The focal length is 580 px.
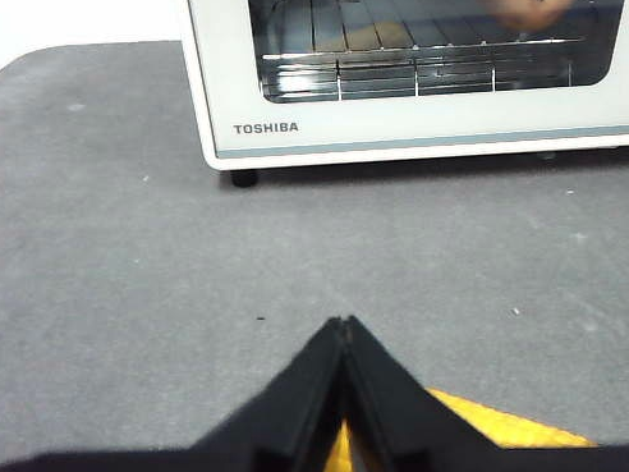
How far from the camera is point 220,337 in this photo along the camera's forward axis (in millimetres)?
298

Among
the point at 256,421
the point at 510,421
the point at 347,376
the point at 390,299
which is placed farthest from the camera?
the point at 390,299

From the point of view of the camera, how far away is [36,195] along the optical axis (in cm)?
43.0

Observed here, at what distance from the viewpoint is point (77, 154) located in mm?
481

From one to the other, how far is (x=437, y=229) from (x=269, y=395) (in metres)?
0.280

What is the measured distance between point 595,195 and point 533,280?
105 mm

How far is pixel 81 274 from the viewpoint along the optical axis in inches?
13.75

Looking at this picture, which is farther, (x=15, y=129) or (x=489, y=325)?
(x=15, y=129)

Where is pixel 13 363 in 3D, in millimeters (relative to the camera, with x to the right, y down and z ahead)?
(-146, 62, 294)

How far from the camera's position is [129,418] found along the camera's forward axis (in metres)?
0.261

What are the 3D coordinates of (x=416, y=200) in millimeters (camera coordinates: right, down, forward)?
(69, -24, 390)

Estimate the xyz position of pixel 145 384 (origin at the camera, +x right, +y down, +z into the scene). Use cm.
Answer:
(-7.8, 6.9, 27.7)

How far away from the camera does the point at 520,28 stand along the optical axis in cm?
34.5

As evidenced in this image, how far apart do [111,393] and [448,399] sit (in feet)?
0.504

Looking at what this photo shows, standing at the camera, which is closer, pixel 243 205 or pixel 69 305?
pixel 69 305

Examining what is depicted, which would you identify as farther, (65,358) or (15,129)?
(15,129)

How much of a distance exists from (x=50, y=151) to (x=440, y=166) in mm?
317

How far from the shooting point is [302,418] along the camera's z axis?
87mm

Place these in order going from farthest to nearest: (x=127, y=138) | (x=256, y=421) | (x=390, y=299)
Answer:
1. (x=127, y=138)
2. (x=390, y=299)
3. (x=256, y=421)

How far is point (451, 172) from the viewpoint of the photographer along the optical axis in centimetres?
41.7

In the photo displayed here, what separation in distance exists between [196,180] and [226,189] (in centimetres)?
2.9

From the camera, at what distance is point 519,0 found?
1.101ft

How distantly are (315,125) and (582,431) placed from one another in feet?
0.773
